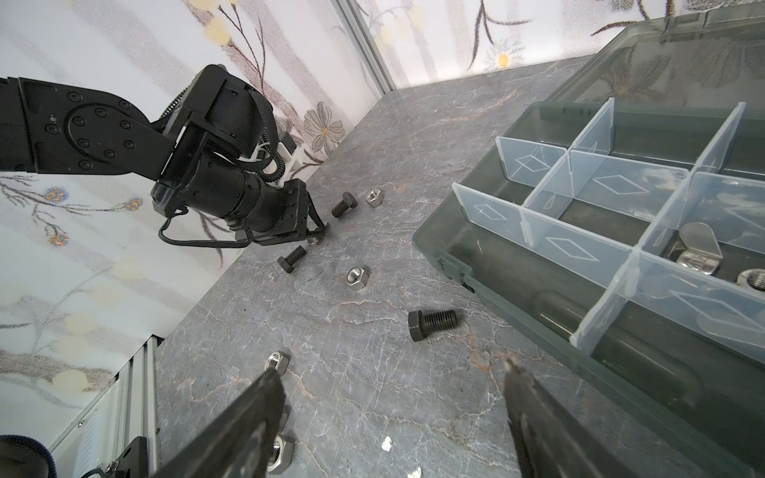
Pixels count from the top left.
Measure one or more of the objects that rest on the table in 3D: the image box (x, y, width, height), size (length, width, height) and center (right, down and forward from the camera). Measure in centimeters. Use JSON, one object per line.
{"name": "black hex bolt", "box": [408, 310, 50, 32], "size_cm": [3.9, 1.9, 2.3], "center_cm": [4.5, 7.0, 23.6]}

